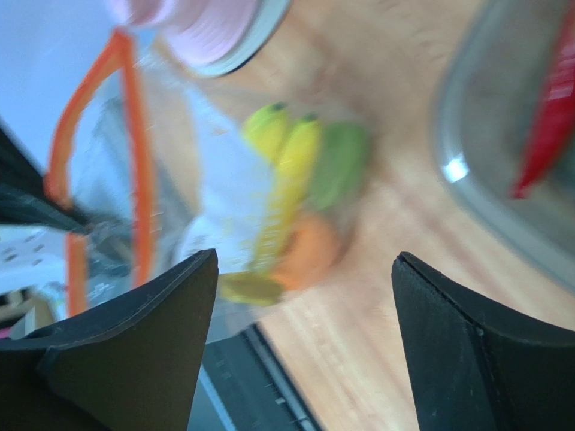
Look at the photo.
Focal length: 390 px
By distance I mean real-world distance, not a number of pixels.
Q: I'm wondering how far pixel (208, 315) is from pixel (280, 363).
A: About 15.2 in, straight-line.
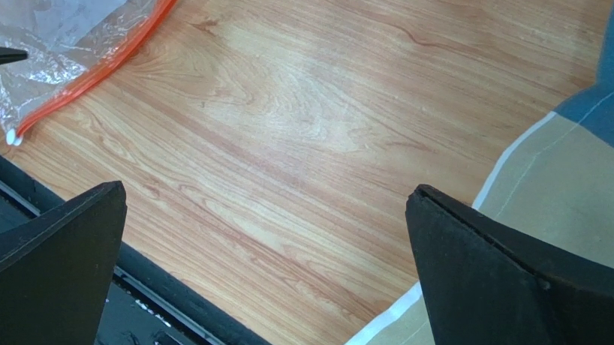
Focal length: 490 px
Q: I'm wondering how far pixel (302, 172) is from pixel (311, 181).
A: About 0.4 in, straight-line.
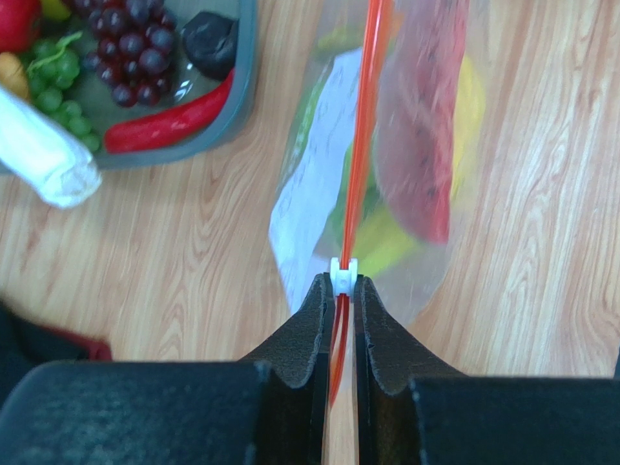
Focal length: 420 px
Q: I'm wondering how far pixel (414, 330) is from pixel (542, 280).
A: About 4.4 in, straight-line.
